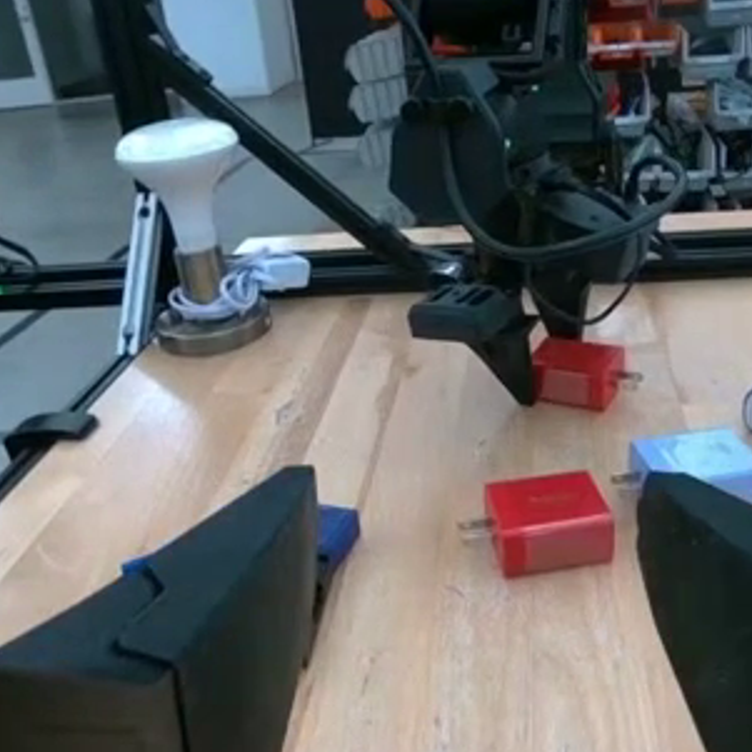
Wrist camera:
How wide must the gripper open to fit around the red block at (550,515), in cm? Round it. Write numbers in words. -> six centimetres
